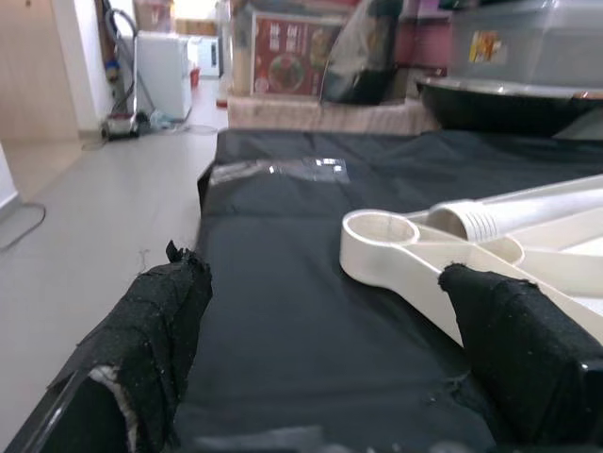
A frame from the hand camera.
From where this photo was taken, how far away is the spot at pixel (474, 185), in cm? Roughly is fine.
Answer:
Estimated at 44 centimetres.
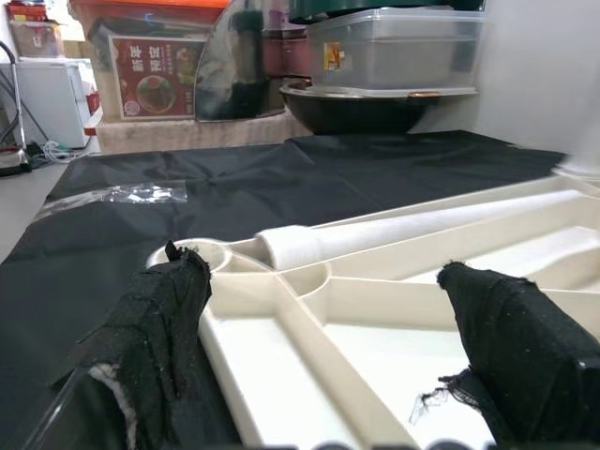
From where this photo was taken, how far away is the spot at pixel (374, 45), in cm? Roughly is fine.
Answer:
Estimated at 64 centimetres.
